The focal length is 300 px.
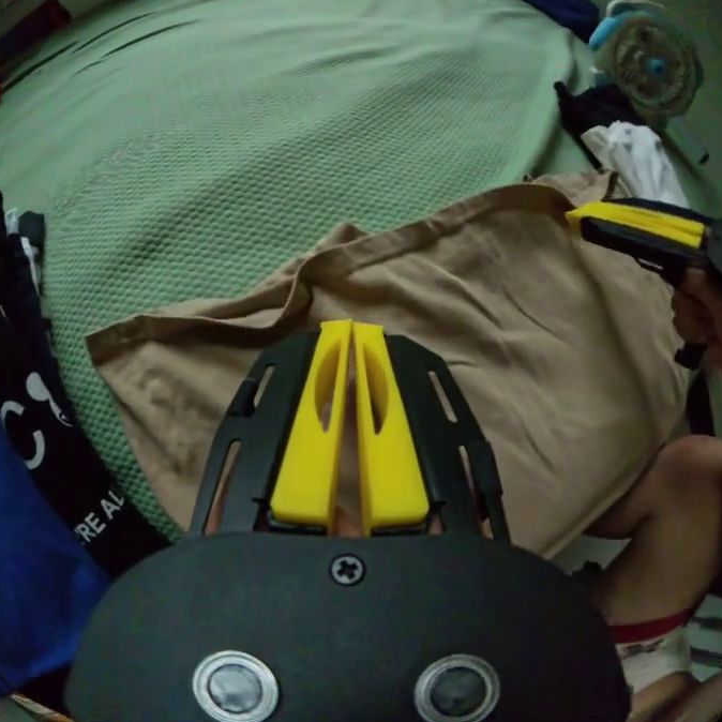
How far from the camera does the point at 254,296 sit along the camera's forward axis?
250 millimetres

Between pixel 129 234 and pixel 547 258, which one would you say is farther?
pixel 547 258

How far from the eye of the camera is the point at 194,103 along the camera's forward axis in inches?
11.38

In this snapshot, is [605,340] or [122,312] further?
[605,340]

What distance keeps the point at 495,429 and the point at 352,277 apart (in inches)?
8.24

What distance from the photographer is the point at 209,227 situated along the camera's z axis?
267 millimetres

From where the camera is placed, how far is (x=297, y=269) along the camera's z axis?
264 millimetres

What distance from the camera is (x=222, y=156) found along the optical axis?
27.9 cm

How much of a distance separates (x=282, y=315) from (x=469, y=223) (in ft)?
0.697

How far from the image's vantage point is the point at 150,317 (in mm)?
225

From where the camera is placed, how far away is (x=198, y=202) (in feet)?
0.871

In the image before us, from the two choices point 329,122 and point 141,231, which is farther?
point 329,122

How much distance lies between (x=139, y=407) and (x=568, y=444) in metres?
0.450

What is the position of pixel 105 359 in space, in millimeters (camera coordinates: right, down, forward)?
(-228, 2, 211)

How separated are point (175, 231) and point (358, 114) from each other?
11.14 inches

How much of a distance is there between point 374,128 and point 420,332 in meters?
0.282

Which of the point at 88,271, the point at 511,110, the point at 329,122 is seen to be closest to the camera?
the point at 88,271

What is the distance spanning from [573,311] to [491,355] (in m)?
0.148

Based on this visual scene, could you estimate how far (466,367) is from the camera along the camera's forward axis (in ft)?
0.964

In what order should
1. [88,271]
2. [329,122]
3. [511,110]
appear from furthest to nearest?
[511,110] → [329,122] → [88,271]

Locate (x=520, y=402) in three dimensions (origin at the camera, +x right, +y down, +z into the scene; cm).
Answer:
(17.2, 4.6, 29.9)

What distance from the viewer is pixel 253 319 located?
25.3 cm

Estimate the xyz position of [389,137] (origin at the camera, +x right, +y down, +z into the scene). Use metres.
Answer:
(0.039, -0.291, 0.326)
